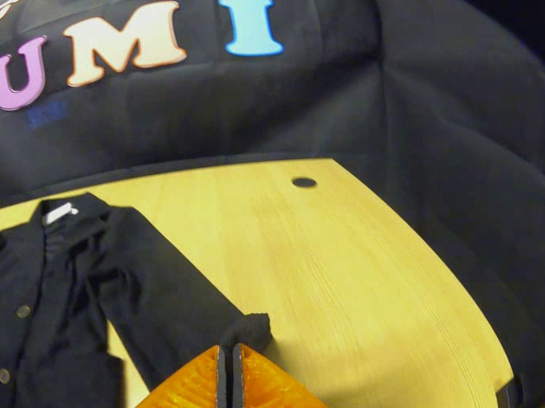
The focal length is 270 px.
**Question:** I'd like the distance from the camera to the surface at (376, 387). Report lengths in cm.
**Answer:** Approximately 18.4 cm.

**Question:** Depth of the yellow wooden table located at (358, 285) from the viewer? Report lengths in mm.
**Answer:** Maybe 312 mm.

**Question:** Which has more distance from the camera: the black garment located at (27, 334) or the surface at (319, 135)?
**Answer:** My answer is the surface at (319, 135).

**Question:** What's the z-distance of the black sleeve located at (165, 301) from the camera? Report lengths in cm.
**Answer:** Somewhere near 27.1 cm.

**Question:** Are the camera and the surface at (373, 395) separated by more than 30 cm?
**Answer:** No.

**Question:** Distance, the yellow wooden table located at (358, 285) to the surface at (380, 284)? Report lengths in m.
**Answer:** 0.033 m or so.

